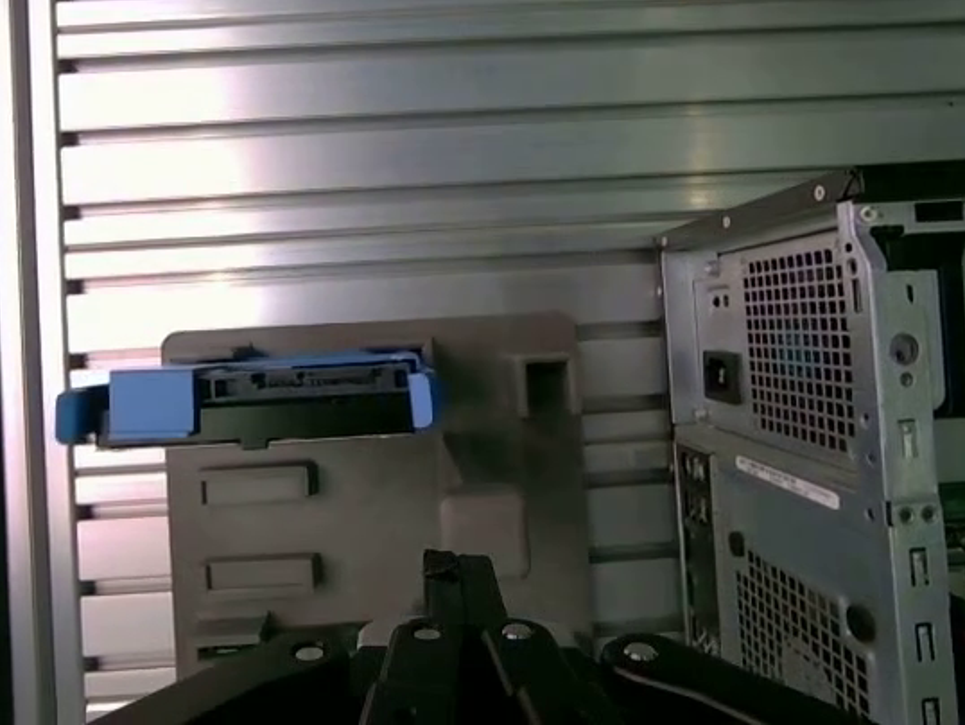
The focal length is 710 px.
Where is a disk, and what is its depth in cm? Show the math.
Location: (264, 401)
Opposite edges: (58, 415), (431, 393)
Size in the image = √((431 − 58)² + (415 − 393)²) = 374 px
True size ≈ 11.2 cm
Distance from the camera = focal length × true size / size in the image = 710 × 11.2 / 374 = 21.3 cm
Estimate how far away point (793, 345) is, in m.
0.281
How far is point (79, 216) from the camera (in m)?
0.380
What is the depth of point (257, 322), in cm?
37.8
